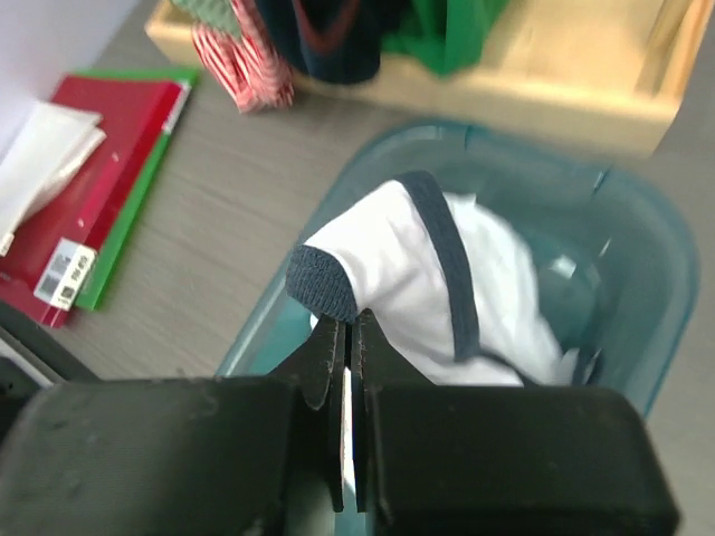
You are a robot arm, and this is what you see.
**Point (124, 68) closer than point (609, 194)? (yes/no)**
no

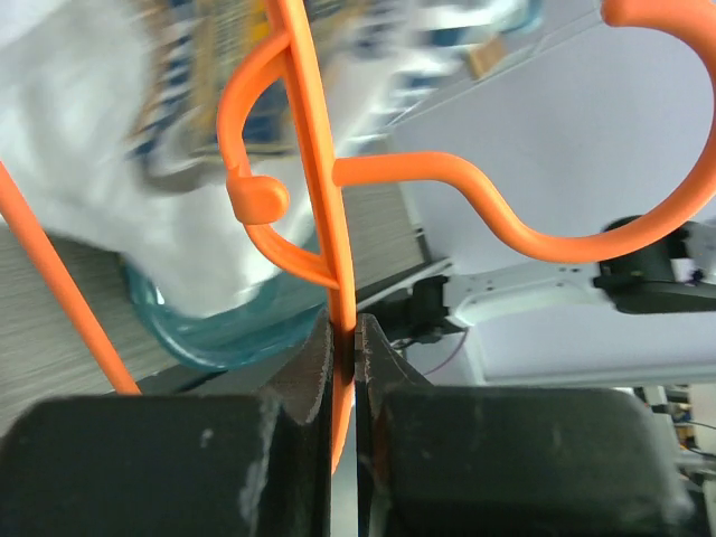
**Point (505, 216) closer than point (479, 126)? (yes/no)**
yes

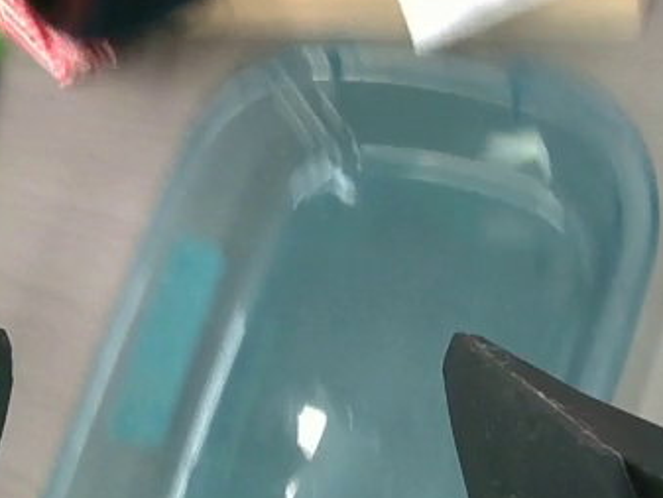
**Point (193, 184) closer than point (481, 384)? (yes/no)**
no

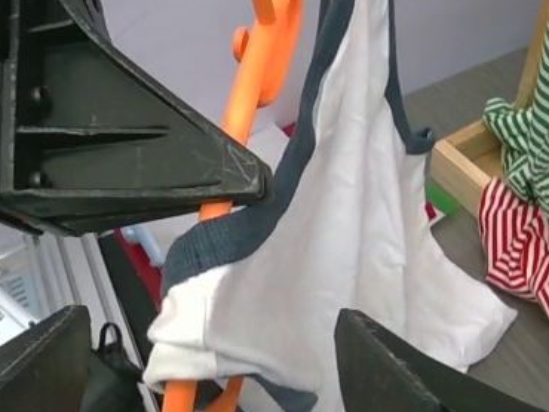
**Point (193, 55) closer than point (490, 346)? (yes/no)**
no

